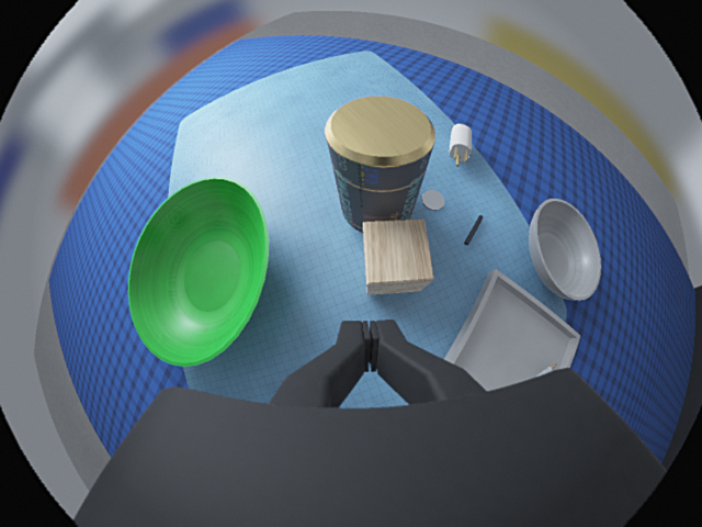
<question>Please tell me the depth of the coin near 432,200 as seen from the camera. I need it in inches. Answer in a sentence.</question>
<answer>The distance between the camera and the coin near 432,200 comes out to 9.2 inches.</answer>
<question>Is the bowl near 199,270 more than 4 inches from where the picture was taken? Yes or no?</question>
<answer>yes</answer>
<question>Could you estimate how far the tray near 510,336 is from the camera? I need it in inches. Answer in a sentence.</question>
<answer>The tray near 510,336 lies at roughly 7.3 inches from the camera.</answer>
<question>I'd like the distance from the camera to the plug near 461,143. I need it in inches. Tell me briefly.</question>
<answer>The plug near 461,143 sits 8.8 inches from the camera.</answer>
